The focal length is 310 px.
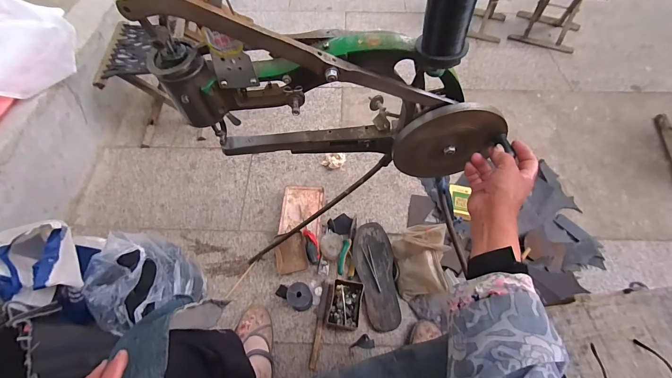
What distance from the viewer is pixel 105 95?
1.165 m

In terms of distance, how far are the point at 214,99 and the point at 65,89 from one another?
959 millimetres

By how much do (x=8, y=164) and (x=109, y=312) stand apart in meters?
0.509

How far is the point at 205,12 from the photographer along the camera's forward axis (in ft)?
0.980

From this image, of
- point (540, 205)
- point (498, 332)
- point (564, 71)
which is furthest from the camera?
point (564, 71)

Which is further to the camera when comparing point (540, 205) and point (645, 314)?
point (540, 205)

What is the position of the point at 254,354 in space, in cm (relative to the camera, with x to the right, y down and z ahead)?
(-18.8, 38.2, 71.8)

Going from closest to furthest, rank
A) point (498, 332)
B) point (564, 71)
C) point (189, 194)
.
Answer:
point (498, 332), point (189, 194), point (564, 71)

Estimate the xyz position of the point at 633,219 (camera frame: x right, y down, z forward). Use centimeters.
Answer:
(86.2, 8.7, 90.0)

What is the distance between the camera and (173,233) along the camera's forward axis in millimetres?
973

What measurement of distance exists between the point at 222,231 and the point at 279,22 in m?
1.098

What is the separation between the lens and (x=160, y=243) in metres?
0.842

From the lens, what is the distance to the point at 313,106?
1188 millimetres

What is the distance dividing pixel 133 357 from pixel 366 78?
434 millimetres

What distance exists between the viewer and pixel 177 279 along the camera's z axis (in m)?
0.813

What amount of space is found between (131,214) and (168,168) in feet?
0.621

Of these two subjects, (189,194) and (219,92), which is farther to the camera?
(189,194)

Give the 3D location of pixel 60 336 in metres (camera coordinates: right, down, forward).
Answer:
(-0.578, 0.309, 0.652)

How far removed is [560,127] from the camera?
42.79 inches

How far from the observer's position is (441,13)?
1.036ft

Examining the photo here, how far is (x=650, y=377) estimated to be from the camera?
0.540m

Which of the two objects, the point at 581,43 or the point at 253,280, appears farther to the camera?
the point at 581,43

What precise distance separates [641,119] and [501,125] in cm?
100.3
